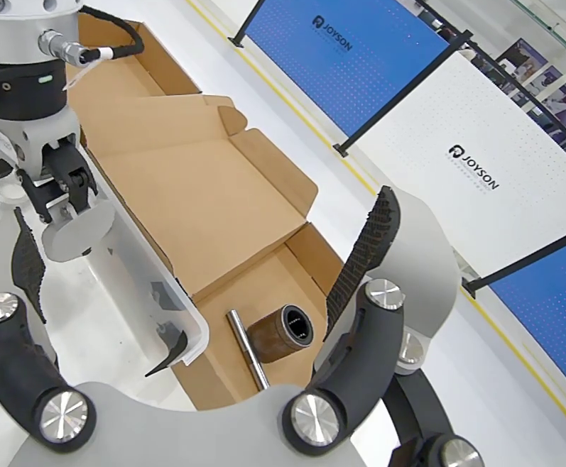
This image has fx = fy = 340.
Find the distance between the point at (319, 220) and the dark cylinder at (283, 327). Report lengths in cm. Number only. 166
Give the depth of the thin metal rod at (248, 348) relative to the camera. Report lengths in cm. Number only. 44
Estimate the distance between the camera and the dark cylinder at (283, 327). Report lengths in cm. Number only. 41
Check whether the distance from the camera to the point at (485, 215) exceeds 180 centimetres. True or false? true
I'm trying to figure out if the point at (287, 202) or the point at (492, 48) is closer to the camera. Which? point at (287, 202)
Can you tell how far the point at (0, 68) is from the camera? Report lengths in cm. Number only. 14
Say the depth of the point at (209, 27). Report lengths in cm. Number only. 272
